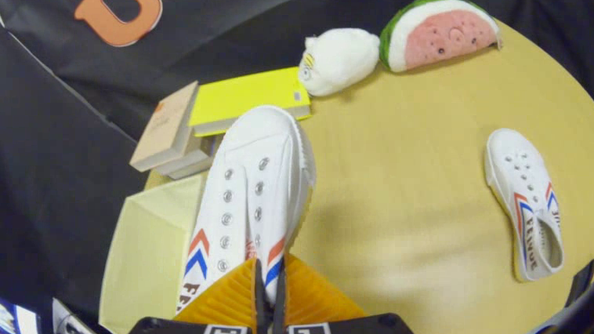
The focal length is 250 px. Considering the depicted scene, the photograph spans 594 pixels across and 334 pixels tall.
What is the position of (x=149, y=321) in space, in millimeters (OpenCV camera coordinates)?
(-51, 66, 62)

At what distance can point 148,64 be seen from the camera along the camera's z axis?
676 mm

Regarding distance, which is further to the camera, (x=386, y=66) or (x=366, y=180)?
(x=386, y=66)

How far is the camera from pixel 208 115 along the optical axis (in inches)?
19.74

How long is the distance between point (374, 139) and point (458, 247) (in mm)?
255

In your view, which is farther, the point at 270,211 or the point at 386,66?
the point at 386,66

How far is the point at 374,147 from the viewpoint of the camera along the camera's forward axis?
16.57 inches

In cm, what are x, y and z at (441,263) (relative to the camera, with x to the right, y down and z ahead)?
(19.1, 14.5, 26.4)

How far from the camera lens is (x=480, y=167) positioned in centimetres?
30.2

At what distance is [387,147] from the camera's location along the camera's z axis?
0.407m

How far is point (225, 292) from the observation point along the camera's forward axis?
10.2 cm

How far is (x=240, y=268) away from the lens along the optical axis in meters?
0.124

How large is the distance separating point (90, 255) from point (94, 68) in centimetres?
85.9

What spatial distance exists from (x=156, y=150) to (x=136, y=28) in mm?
499

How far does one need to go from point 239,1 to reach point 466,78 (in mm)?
613

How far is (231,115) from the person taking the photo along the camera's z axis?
49.4cm

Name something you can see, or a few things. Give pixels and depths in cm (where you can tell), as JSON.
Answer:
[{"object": "white shoe", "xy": [252, 194]}, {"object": "yellow book", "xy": [248, 99], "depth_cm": 52.0}, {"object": "white plush", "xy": [341, 61], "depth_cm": 45.3}, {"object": "watermelon plush", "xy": [440, 33], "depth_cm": 36.2}, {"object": "tan book", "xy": [165, 126], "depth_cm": 53.4}, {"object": "table", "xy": [412, 209], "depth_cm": 33.0}]

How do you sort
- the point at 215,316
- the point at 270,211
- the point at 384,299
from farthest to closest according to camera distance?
the point at 384,299 → the point at 270,211 → the point at 215,316
